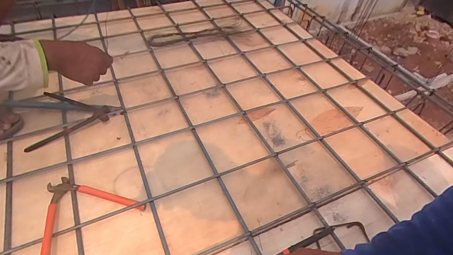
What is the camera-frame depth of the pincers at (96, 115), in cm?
78.3
